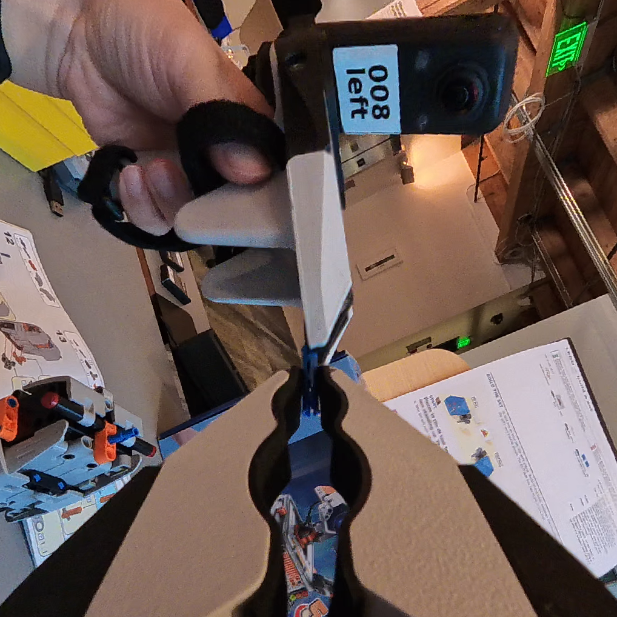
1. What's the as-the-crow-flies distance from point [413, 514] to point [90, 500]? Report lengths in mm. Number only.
359
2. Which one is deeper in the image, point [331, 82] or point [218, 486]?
point [331, 82]
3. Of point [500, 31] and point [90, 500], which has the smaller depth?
point [500, 31]
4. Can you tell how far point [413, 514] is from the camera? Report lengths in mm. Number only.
78
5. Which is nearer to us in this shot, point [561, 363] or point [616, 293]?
point [561, 363]
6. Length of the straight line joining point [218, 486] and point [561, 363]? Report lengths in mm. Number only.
681
